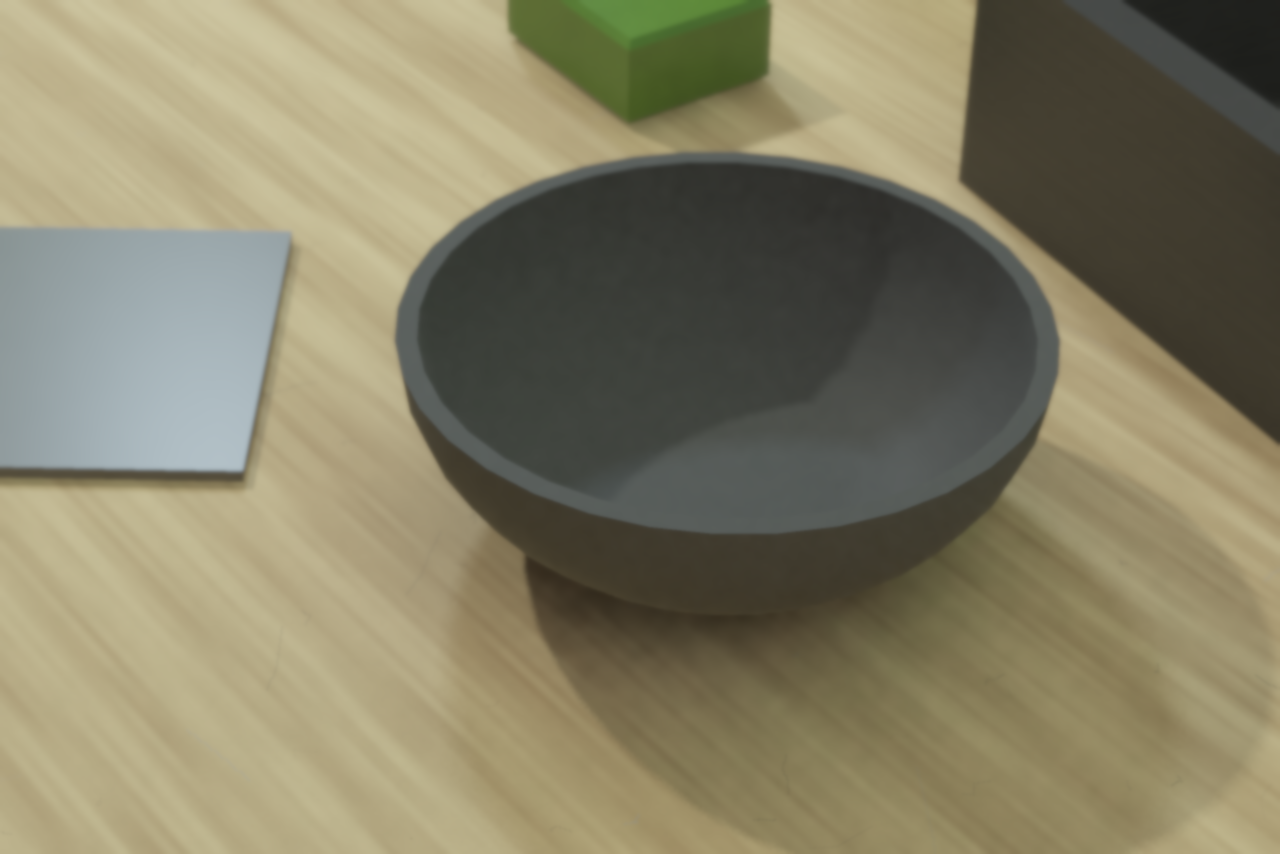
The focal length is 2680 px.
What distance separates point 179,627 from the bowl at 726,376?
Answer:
~3.5 in
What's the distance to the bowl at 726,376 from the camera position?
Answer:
~15.5 in
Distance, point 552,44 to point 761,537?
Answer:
~6.7 in
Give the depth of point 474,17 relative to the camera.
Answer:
~19.2 in
